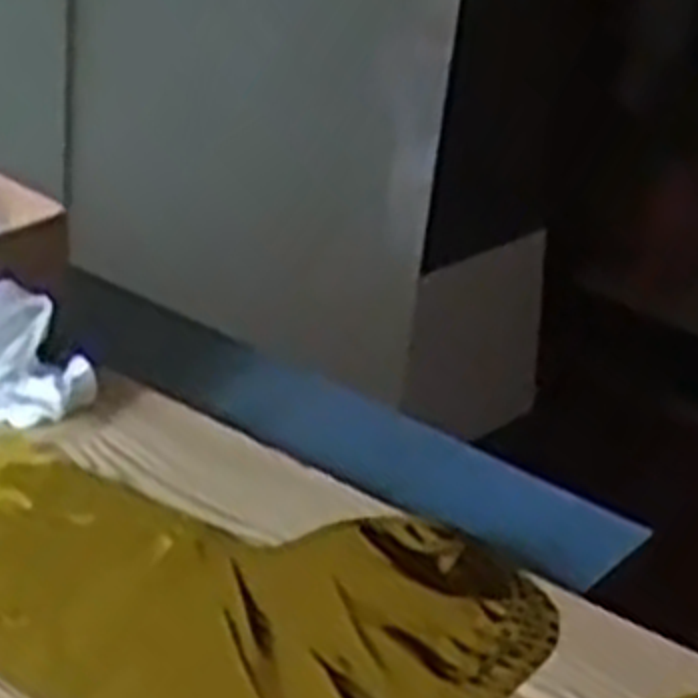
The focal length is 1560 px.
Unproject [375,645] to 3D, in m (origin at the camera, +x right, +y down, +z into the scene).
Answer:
(0.010, 0.109, 0.567)

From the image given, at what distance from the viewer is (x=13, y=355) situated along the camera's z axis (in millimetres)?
686

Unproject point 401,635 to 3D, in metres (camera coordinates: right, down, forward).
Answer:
(0.019, 0.106, 0.573)

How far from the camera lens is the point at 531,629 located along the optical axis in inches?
23.08

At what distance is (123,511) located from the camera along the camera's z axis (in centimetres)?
62.0

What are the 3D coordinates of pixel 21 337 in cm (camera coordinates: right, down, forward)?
(-14.2, -0.4, 68.5)

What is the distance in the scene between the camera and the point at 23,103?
1.228 metres

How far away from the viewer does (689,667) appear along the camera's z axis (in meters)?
0.581

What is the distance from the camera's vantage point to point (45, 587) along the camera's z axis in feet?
1.862

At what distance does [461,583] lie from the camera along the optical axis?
23.81 inches

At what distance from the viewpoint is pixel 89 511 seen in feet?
2.026

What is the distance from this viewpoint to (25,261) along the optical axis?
0.714m
